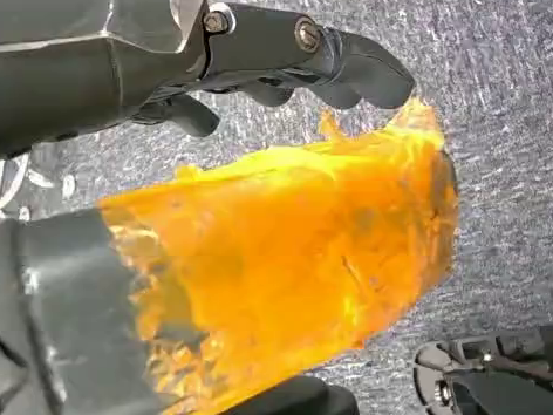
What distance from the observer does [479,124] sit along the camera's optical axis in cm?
53.5

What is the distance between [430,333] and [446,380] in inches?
2.72

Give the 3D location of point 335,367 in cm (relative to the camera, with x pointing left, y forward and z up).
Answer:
(-7.4, 62.1, -20.0)

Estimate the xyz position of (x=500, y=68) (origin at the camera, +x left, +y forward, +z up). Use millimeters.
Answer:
(-236, 525, 146)

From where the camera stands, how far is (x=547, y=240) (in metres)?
0.488

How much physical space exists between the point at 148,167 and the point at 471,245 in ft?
1.733

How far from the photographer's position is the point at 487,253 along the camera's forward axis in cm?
52.1

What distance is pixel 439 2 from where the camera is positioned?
56.8 centimetres

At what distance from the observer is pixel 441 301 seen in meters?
0.547

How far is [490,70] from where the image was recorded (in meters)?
0.531

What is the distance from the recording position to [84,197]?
921mm

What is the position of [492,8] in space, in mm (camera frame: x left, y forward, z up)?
(-230, 533, 211)

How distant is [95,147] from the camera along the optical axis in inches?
36.06

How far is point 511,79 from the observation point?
20.39 inches

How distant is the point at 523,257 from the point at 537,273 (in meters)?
0.021

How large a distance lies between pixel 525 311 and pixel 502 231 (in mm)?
83

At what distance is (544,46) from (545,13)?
0.109ft
